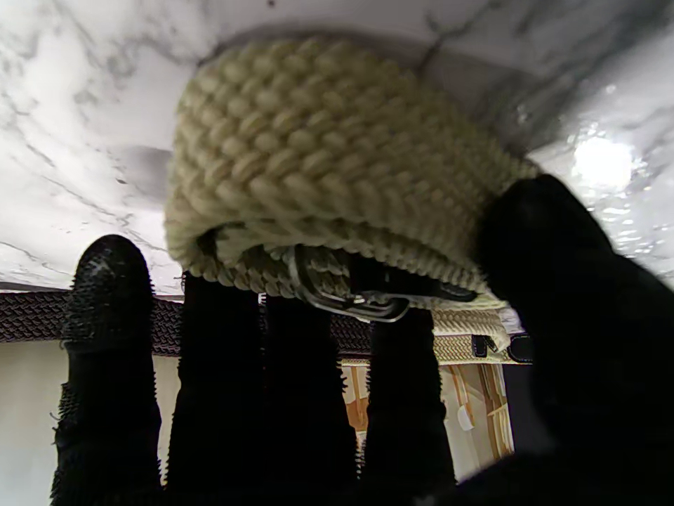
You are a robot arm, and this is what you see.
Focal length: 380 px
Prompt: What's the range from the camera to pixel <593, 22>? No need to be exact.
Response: Around 0.07 meters.

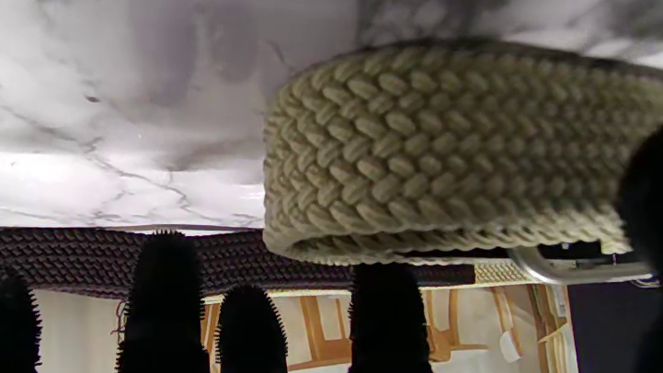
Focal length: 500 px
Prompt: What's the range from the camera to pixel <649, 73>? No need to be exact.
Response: Around 0.11 meters.

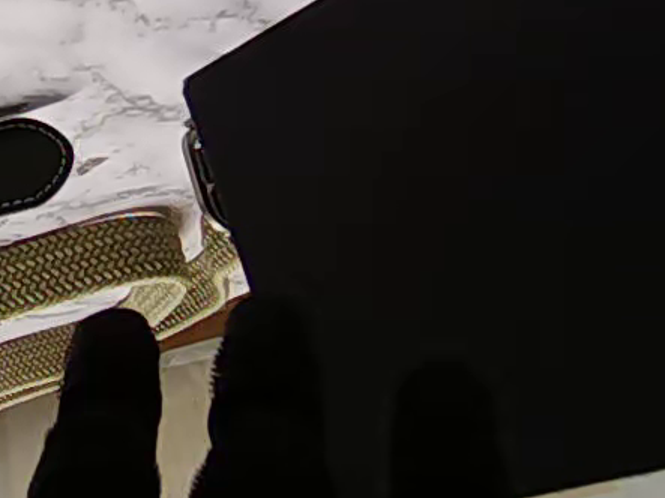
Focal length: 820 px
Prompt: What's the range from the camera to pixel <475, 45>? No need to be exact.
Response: Around 0.23 meters.

